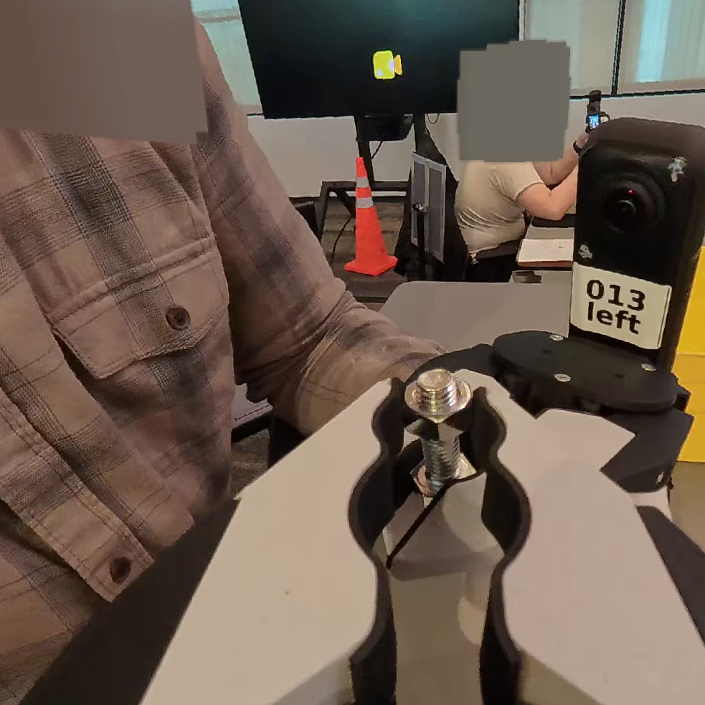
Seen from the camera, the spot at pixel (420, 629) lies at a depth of 319 mm.
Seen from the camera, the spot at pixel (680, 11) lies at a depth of 4322 mm.
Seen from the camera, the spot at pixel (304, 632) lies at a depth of 69 mm.
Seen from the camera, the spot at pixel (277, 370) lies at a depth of 459 mm.
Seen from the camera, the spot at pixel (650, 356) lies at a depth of 219 mm.
